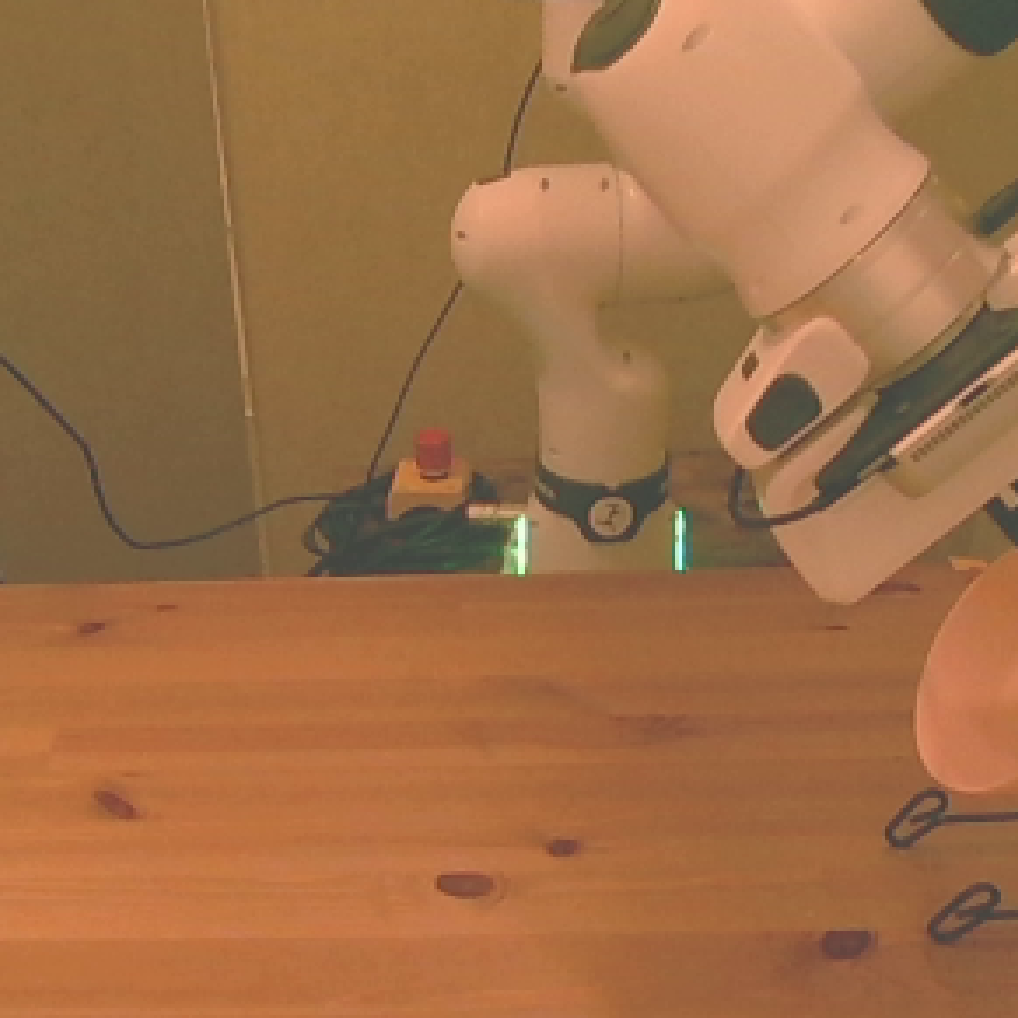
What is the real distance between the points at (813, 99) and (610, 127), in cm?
7.6
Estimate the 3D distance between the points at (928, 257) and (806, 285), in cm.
4.5
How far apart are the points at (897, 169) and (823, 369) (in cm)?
7.7
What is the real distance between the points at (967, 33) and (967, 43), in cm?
0.6
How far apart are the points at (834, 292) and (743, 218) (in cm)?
4.5
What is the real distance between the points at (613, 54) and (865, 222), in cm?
11.3
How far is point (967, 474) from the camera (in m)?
0.58
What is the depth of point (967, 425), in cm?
57.1
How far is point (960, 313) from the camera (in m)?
0.53
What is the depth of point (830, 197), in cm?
52.0
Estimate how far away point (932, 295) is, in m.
0.53
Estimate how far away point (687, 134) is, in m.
0.52
